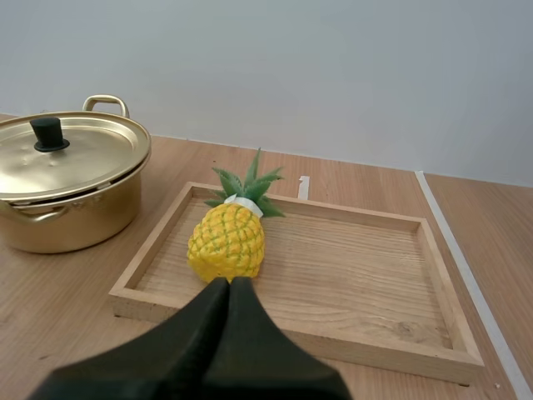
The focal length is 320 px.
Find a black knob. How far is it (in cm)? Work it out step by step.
Location: (47, 127)
Endpoints: (47, 117), (53, 151)
Apparent size = √((53 − 47)² + (151 − 117)²) = 35 px
Real size ≈ 2.9 cm
Distance = focal length × real size / apparent size = 320 × 2.9 / 35 = 26.5 cm
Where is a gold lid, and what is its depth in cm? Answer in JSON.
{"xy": [108, 145], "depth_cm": 31.1}
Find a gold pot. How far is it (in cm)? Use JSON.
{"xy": [71, 178], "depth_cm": 26.1}
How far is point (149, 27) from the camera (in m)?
0.417
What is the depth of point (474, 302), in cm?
28.1
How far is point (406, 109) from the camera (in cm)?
42.5
